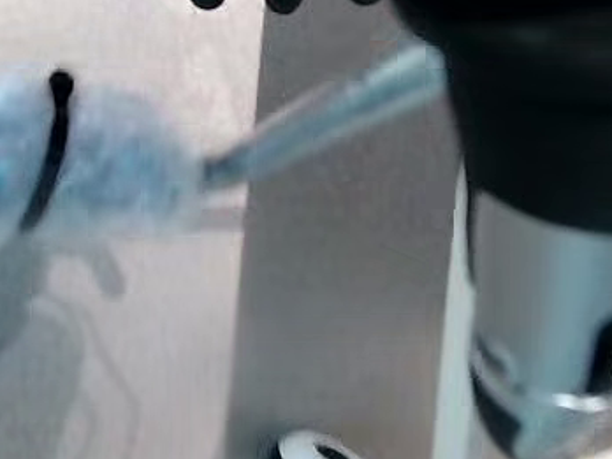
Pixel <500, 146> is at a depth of 3 inches.
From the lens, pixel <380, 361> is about 25 inches away.
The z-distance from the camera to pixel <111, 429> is 19 inches.
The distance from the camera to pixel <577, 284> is 3 inches.
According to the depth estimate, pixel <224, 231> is 20 inches from the camera.
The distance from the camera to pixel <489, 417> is 5 inches.
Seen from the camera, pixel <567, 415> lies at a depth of 4 inches.
